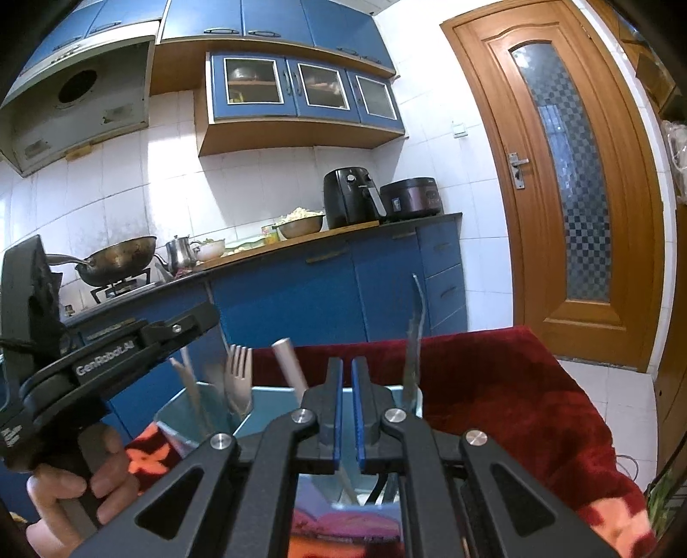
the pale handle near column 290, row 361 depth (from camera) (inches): 5.0
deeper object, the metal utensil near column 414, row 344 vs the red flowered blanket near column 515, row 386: red flowered blanket
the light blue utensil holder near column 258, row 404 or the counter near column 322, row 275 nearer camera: light blue utensil holder
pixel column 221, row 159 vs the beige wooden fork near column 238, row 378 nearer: beige wooden fork near column 238, row 378
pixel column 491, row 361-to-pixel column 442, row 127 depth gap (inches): 33.1
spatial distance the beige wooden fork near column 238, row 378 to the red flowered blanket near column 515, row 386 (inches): 10.9
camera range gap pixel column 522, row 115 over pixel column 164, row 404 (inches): 10.5
